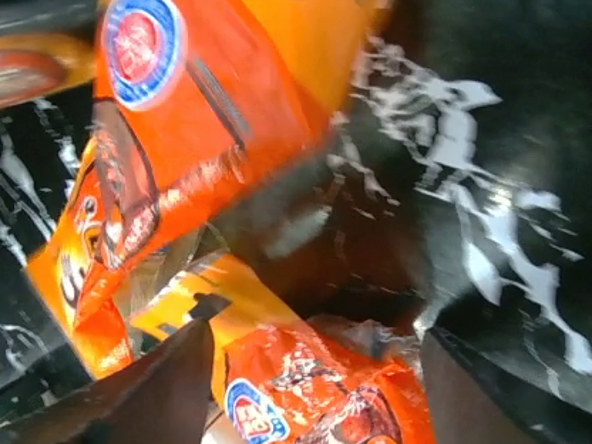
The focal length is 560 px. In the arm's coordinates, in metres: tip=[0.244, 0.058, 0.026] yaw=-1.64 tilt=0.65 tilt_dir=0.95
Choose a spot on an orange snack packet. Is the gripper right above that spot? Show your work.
Orange snack packet: at (339, 416)
Spot straight below the gripper: (312, 337)
Offset right in the image ≈ 0.010 m
Offset up in the image ≈ -0.021 m
Image right, in the arm's axes = (cos(yaw), sin(yaw)) = (cos(-1.64), sin(-1.64)) = (-0.069, -0.998)
Image up, in the arm's axes = (-sin(yaw), cos(yaw)) = (0.998, -0.069)
Move = offset right × image right + offset up × image up = 0.010 × (-0.069, -0.998) + (-0.021) × (0.998, -0.069) = (-0.022, -0.009) m
New position = tip + move = (0.244, 0.058) + (-0.022, -0.009) = (0.222, 0.049) m
Distance to move = √((-0.022)² + (-0.009)²) = 0.024 m
Lined up (within 0.02 m)? 0.024 ≥ 0.02, so no
